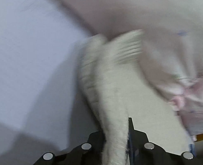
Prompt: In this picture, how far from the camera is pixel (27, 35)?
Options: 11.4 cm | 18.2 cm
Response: 11.4 cm

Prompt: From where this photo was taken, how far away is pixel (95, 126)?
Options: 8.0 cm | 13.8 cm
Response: 13.8 cm

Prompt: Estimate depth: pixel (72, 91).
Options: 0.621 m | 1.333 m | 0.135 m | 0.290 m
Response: 0.135 m

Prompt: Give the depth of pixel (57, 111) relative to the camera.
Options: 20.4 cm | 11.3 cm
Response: 11.3 cm

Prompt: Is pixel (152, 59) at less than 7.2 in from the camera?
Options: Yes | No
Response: No

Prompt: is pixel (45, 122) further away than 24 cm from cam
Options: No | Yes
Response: No

